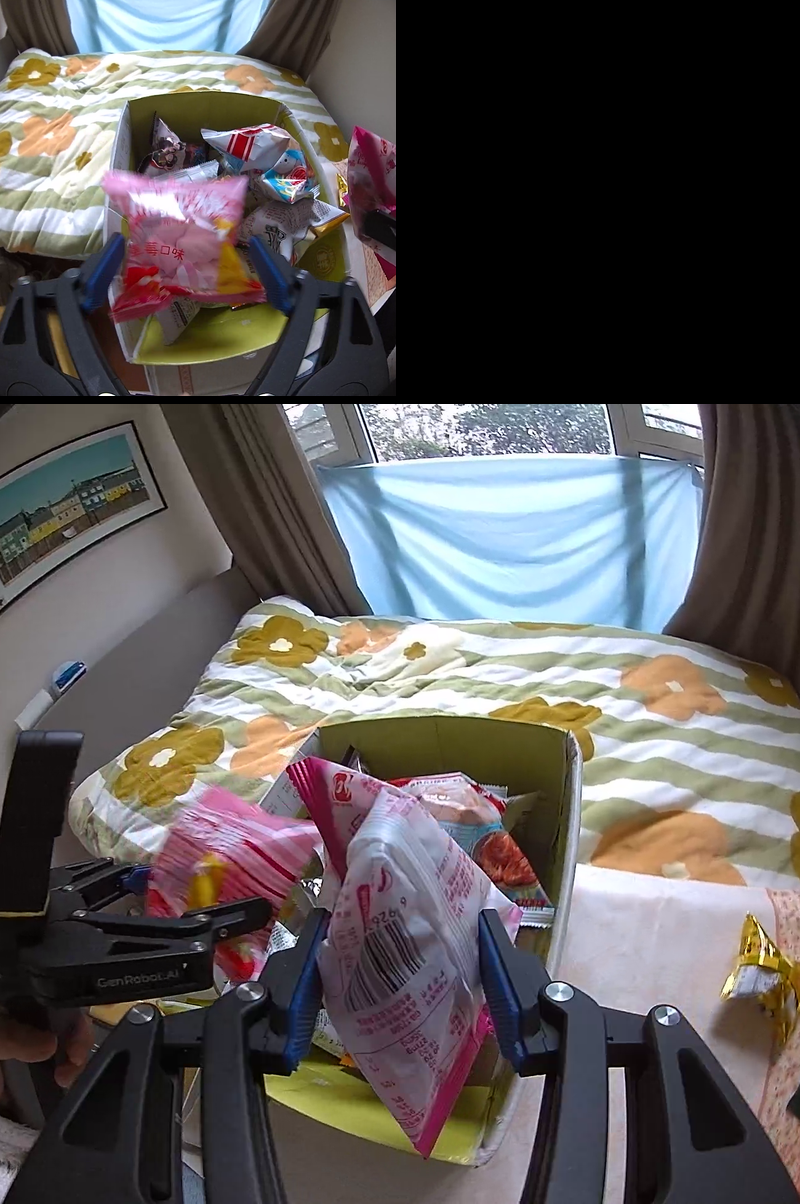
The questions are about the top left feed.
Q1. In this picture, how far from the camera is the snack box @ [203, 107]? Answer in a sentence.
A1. From the lens, the snack box @ [203, 107] is about 256 millimeters away.

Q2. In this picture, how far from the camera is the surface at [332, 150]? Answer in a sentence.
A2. From the lens, the surface at [332, 150] is about 696 millimeters away.

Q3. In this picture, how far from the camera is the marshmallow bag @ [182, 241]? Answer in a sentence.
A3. From the lens, the marshmallow bag @ [182, 241] is about 121 millimeters away.

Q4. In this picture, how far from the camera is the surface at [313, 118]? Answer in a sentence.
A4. From the lens, the surface at [313, 118] is about 779 millimeters away.

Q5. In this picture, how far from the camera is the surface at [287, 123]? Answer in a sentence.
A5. From the lens, the surface at [287, 123] is about 265 millimeters away.

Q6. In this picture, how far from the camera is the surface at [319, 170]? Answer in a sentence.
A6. From the lens, the surface at [319, 170] is about 222 millimeters away.

